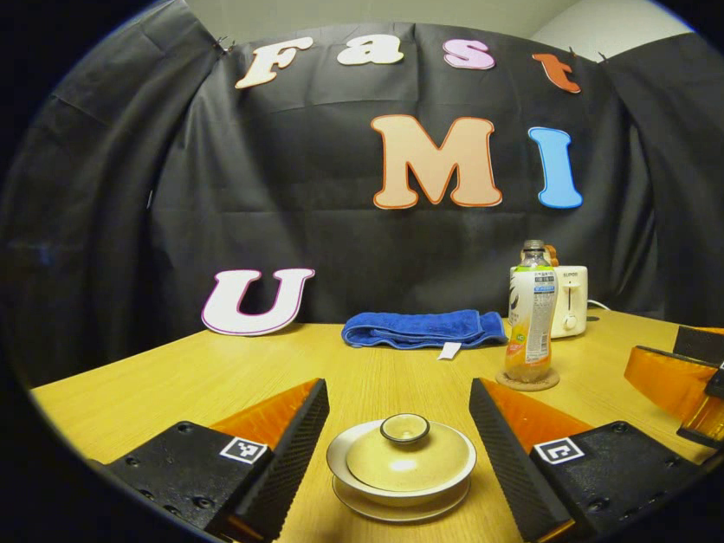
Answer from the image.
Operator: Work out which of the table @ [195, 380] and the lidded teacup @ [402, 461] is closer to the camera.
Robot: Of the table @ [195, 380] and the lidded teacup @ [402, 461], the camera is closer to the lidded teacup.
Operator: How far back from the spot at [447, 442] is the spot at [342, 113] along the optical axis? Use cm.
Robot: From the viewpoint, the spot at [342, 113] is farther than the spot at [447, 442] by approximately 58.9 cm.
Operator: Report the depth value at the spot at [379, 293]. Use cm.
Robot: In this image, the depth of the spot at [379, 293] is roughly 80.0 cm.
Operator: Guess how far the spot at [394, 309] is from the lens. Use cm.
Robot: Looking through the camera, the spot at [394, 309] is about 79.9 cm away.
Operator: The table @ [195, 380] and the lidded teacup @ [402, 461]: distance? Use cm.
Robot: The table @ [195, 380] and the lidded teacup @ [402, 461] sit about 34.9 cm from each other.
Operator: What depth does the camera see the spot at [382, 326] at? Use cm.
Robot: From the look of it, the spot at [382, 326] is 57.0 cm from the camera.
